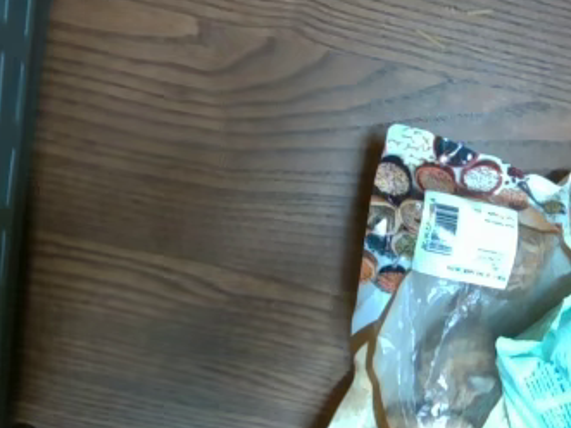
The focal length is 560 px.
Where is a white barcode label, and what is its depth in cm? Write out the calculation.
Pixel: (464, 251)
Edge pixels: (420, 231), (515, 248)
Span in pixels = √((515 − 420)² + (248 − 231)²) = 97 px
Actual span ≈ 4.9 cm
Distance = focal length × actual span ÷ span in pixels = 560 × 4.9 ÷ 97 = 28.3 cm
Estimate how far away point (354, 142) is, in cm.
29.5
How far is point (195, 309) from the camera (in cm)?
30.3
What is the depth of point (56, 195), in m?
0.292
